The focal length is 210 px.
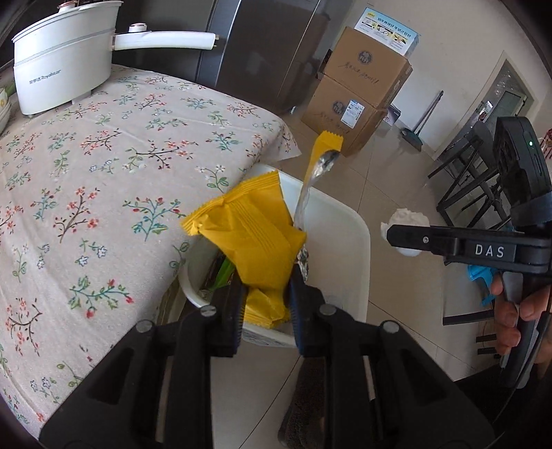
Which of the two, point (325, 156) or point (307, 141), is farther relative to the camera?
point (307, 141)

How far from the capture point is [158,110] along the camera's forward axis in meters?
0.249

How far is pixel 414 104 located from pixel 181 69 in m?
2.532

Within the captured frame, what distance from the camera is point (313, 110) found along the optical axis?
0.985 metres

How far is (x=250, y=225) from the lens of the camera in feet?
0.357

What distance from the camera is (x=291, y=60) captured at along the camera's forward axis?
0.643 m

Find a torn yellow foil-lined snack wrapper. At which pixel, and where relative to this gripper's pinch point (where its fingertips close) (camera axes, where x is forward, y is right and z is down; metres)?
(251, 241), offset (-0.028, -0.007, -0.023)

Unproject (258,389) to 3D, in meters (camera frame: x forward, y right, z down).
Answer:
(0.338, -0.018, 0.362)

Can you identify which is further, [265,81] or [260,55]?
[265,81]

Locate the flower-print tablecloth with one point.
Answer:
(86,165)

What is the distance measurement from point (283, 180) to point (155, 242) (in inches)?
8.60

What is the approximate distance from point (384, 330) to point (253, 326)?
0.464 feet

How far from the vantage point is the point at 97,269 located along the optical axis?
0.378ft

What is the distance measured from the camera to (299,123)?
40.74 inches

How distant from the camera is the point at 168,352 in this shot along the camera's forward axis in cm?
6.5

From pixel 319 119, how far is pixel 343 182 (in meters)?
0.388

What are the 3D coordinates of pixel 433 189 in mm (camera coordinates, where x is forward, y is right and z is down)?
(1333, 1369, -229)

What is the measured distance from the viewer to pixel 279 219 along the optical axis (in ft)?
0.382

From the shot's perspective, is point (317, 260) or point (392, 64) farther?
point (392, 64)
